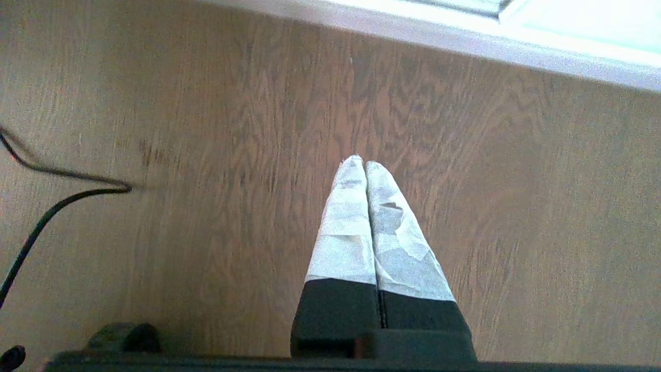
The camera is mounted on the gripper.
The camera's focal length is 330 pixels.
The camera is separated from the spot at pixel <31, 176> by 55 cm.
The z-distance from the camera to the spot at pixel <36, 245> is 56 cm.
Taking depth into account, the spot at pixel <36, 245> and the spot at pixel <31, 176> are 12 cm apart.
In the real scene, the spot at pixel <92, 63> and the spot at pixel <90, 280> are separated by 37 cm, point to point.
The distance between the lens and the spot at pixel <416, 94> is 54 cm.
As far as I can tell, the spot at pixel <140, 218> is 56 cm from the camera.
As far as I can tell, the spot at pixel <92, 63> is 54 cm from the camera.
The camera sees the spot at pixel <331, 68> at a depth of 54 cm.
